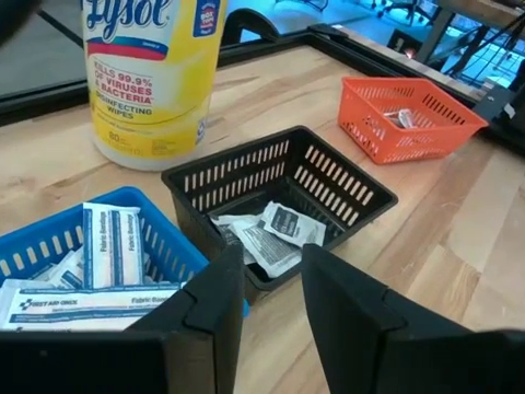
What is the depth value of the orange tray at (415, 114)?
20.2in.
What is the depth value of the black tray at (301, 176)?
14.0in.
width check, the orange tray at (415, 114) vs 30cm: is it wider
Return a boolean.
False
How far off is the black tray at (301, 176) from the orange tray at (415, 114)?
10.6in.
